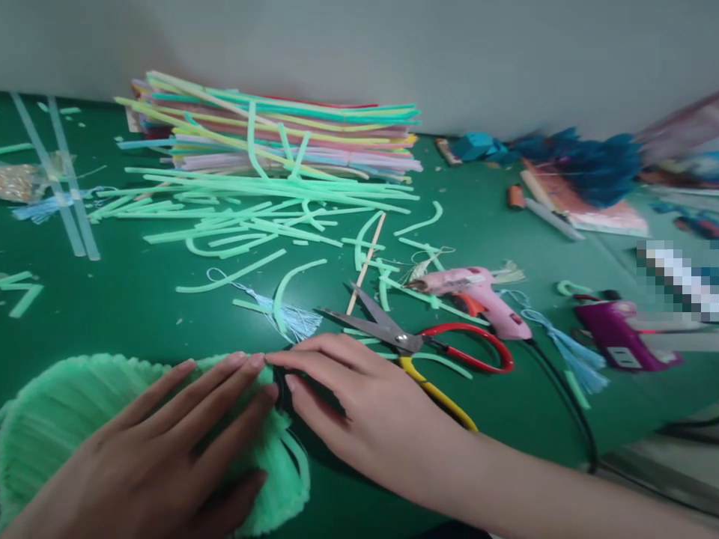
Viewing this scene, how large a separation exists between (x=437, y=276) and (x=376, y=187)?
0.170 m

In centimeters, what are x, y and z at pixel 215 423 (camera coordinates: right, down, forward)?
(-8.9, 13.1, 13.0)

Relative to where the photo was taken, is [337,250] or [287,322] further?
[337,250]

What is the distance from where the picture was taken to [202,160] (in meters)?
0.214

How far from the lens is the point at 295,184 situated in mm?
270

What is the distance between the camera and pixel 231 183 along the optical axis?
228 millimetres

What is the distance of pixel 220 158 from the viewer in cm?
22.6

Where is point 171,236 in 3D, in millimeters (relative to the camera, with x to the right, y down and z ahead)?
(-175, -43, 187)

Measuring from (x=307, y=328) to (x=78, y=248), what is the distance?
0.223 metres

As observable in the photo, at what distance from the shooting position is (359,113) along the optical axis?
1.010 ft

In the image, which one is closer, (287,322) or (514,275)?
(287,322)

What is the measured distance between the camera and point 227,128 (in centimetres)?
22.0

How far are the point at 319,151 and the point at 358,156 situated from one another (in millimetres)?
51

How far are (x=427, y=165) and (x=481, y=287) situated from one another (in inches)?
11.19

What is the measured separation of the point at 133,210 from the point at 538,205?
60.3 cm

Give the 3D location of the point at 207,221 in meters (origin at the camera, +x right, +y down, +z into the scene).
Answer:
(-0.152, -0.067, 0.213)

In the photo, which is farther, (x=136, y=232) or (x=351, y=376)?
(x=136, y=232)

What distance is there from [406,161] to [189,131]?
265 mm

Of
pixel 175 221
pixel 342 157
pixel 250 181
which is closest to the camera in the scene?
pixel 175 221

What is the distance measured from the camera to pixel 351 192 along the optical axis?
12.53 inches

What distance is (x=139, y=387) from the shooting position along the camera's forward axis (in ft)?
0.421

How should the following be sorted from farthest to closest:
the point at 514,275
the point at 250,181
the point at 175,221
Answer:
1. the point at 514,275
2. the point at 250,181
3. the point at 175,221

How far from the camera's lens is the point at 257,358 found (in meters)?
0.176
